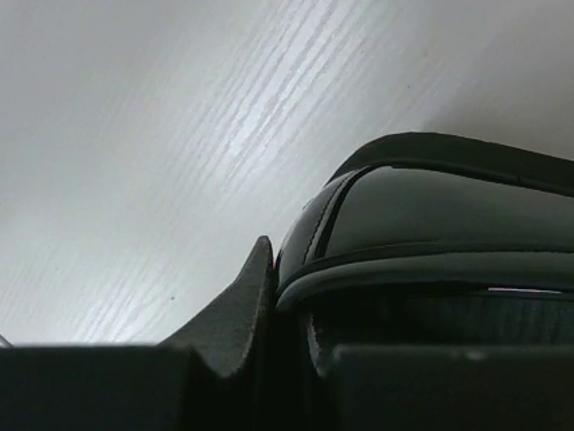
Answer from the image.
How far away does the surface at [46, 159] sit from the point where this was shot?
29 cm
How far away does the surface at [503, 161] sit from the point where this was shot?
21 cm
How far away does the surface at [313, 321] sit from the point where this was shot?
9 cm
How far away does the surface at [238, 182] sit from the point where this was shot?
26 cm
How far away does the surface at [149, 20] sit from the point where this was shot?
25 cm
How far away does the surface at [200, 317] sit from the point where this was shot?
9 cm
